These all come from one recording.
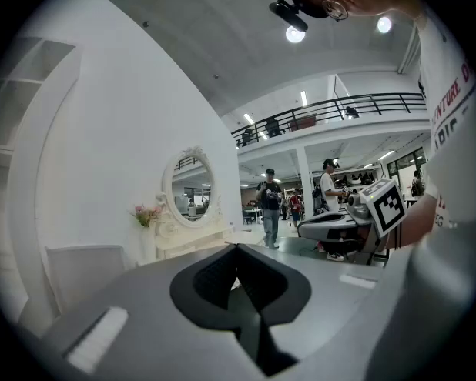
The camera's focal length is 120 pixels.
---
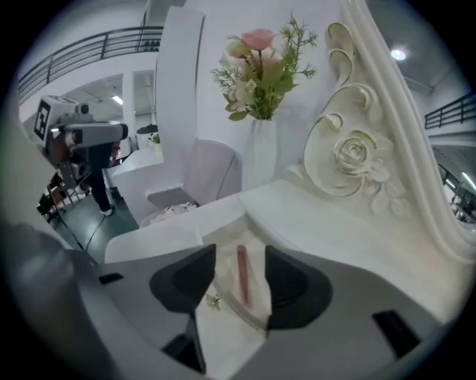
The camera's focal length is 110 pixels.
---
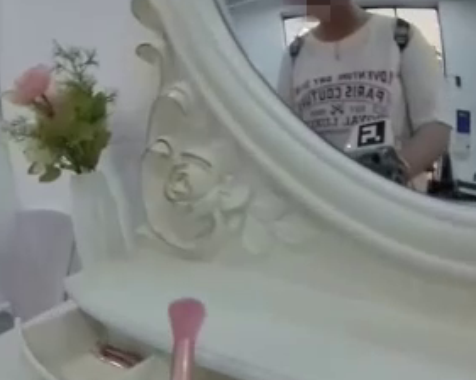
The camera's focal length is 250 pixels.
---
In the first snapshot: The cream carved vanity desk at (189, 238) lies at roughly 0.75m from the camera.
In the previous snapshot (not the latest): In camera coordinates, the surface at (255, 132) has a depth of 0.20m.
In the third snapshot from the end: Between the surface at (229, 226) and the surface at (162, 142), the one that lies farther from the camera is the surface at (229, 226).
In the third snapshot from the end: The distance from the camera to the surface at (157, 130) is 0.71m.
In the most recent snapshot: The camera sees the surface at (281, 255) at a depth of 0.25m.
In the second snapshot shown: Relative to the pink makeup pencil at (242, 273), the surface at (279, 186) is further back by 0.07m.
